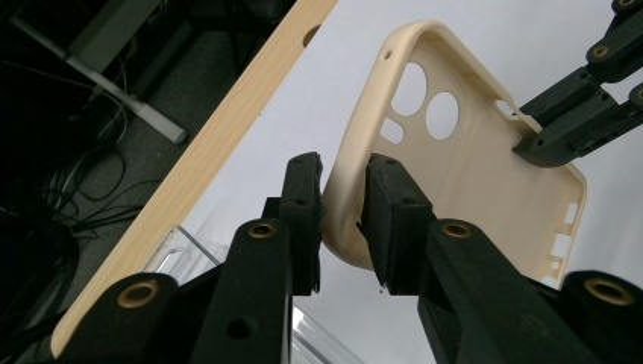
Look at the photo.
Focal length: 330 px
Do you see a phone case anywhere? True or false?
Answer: true
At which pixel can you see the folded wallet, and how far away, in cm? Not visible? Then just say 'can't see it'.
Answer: can't see it
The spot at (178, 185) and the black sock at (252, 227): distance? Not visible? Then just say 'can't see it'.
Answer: can't see it
